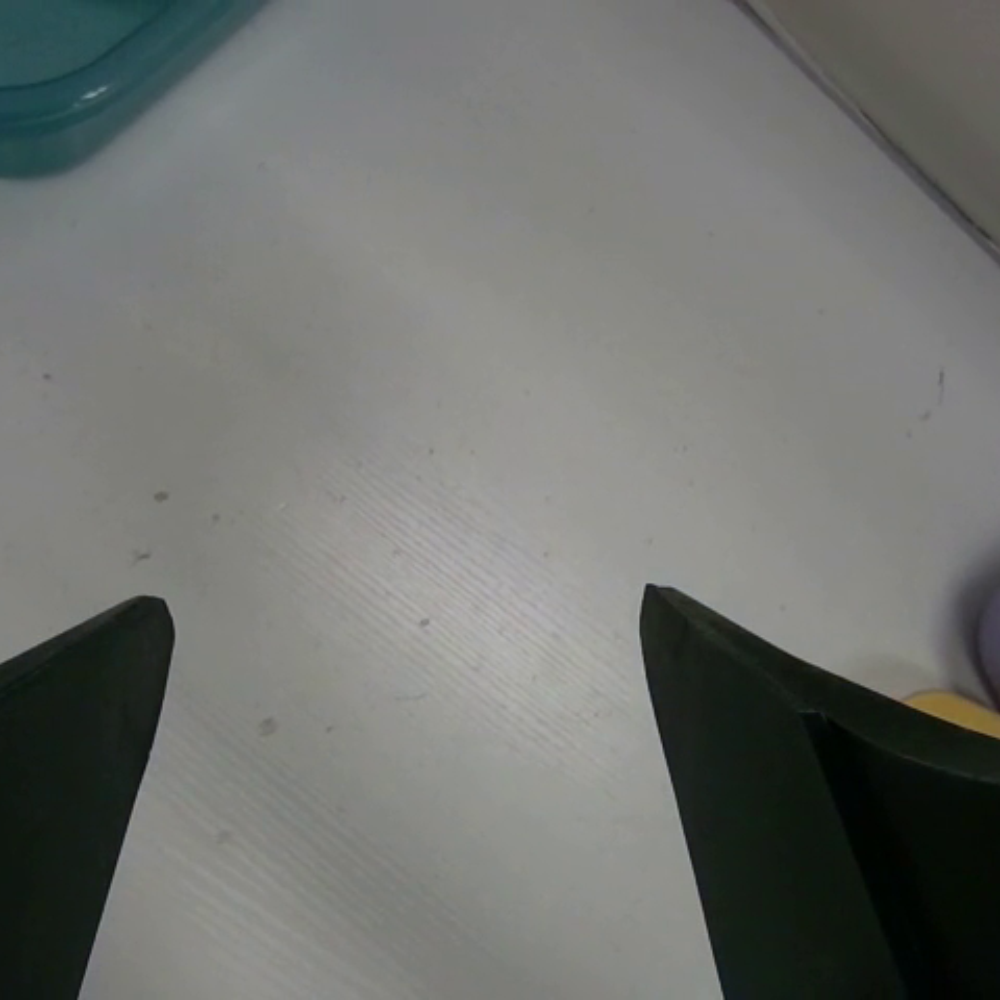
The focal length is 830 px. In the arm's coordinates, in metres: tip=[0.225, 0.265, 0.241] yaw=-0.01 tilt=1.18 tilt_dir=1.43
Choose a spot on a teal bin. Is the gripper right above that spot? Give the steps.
Teal bin: at (9, 88)
Where the gripper would land: (263, 692)
Offset right in the image ≈ -0.112 m
Offset up in the image ≈ 0.205 m
Image right, in the arm's axes = (cos(yaw), sin(yaw)) = (cos(-0.01), sin(-0.01)) = (1.000, -0.010)
Image up, in the arm's axes = (-sin(yaw), cos(yaw)) = (0.010, 1.000)
Move = offset right · image right + offset up · image up = -0.112 · (1.000, -0.010) + 0.205 · (0.010, 1.000) = (-0.110, 0.206) m
Goal = tip + move = (0.225, 0.265) + (-0.110, 0.206) = (0.115, 0.471) m
Distance to move = √((-0.110)² + 0.206²) = 0.234 m
Lined up (within 0.02 m)? 0.234 ≥ 0.02, so no
